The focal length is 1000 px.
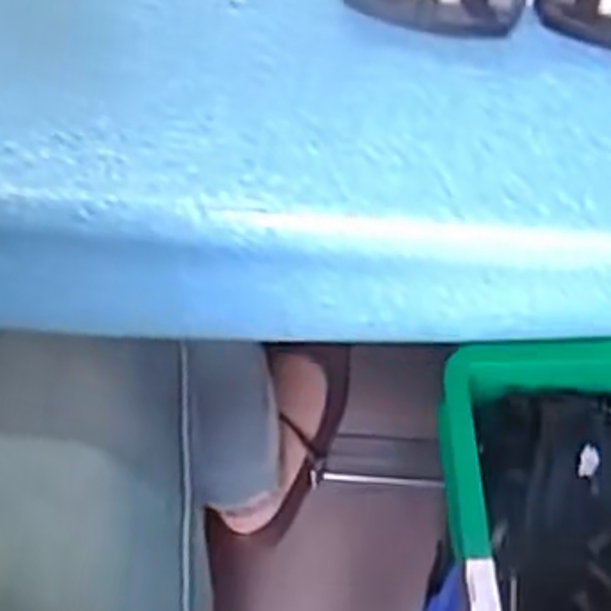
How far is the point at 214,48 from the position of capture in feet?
1.287

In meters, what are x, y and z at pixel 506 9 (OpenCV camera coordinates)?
(0.079, -0.116, 0.376)

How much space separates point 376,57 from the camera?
0.389 m

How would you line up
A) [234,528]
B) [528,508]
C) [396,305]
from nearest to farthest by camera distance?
[396,305] → [528,508] → [234,528]

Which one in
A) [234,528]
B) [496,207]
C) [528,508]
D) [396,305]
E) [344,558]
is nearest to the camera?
[496,207]

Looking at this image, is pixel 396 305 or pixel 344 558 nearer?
pixel 396 305

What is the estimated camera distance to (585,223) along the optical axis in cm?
35.8

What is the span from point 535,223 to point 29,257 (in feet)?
0.630

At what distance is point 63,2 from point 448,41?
0.162 metres

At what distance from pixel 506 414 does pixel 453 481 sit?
58 millimetres

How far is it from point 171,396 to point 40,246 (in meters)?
0.102

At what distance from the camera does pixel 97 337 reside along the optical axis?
0.443m

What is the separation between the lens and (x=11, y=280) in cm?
40.7

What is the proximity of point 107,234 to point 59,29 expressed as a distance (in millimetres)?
96

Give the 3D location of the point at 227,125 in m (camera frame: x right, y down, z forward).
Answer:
(-0.030, -0.068, 0.375)

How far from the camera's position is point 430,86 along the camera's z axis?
1.255 feet

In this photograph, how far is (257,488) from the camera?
2.678 feet

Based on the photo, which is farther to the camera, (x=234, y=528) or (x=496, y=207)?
(x=234, y=528)

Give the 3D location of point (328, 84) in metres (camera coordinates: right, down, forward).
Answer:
(0.009, -0.086, 0.383)

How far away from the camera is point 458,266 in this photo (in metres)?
0.368

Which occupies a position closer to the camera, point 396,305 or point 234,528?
point 396,305

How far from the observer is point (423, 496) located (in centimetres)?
106.1

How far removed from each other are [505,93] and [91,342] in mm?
206
